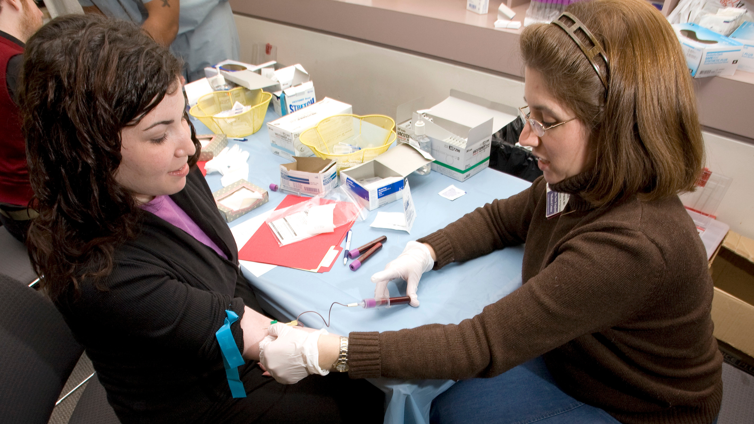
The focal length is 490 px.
In this image, is the cardboard carton at <458, 130> narrower than 37 centimeters? (Y/N) -> Y
For a two-finger grasp, how wide is the white latex glove at <290, 353>? Roughly is fine. -> About 9 centimeters.
